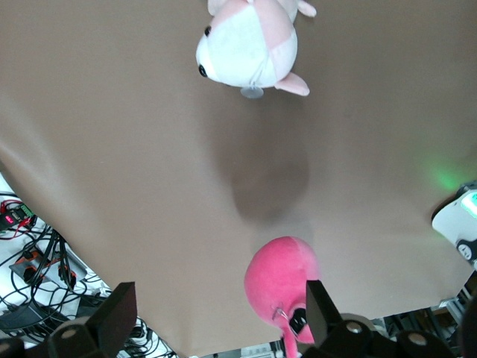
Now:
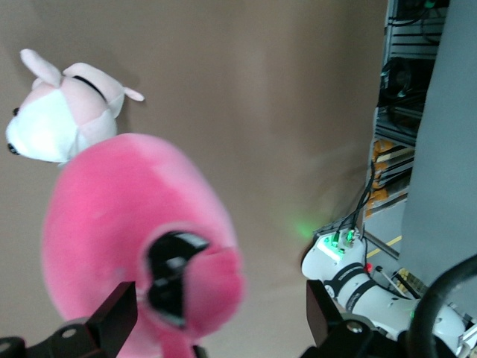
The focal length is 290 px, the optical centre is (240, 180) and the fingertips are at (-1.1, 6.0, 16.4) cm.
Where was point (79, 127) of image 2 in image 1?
[269, 50]
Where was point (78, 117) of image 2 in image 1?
[269, 38]
